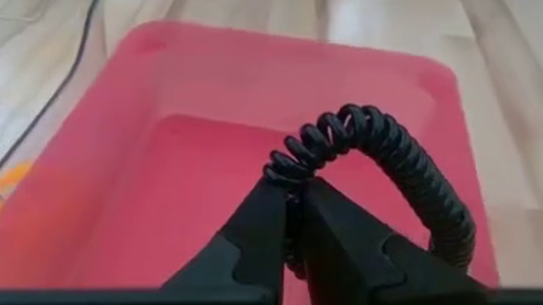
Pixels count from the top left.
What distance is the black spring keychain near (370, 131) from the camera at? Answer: Its depth is about 11 cm.
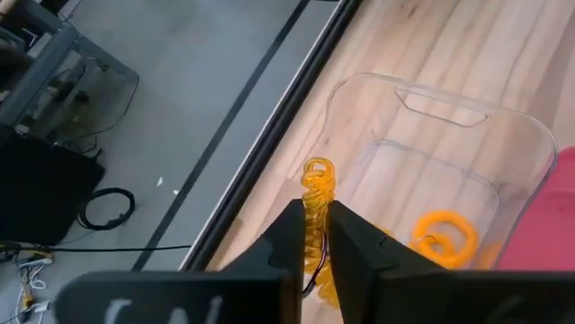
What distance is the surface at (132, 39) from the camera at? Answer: Its depth is about 280 cm.
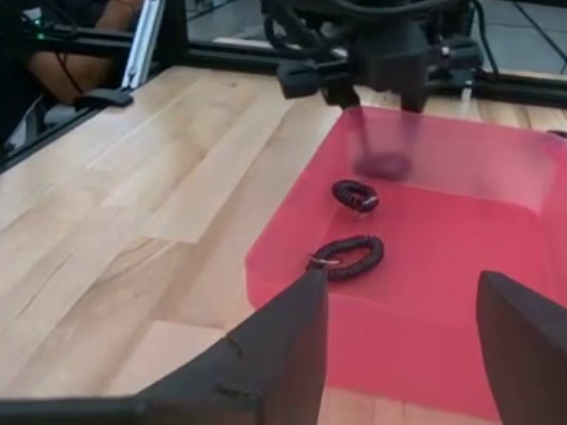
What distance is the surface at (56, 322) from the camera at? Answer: Its depth is about 32 cm.
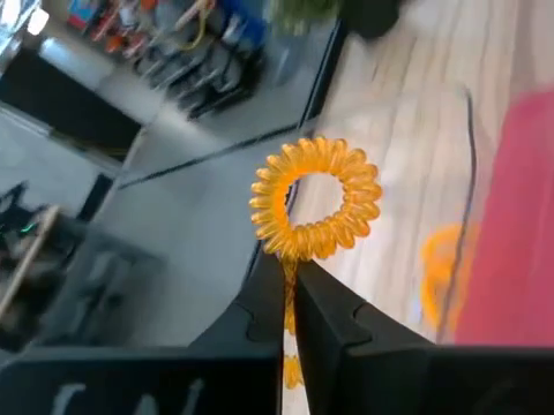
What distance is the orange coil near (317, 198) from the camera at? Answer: Its depth is about 47 cm.
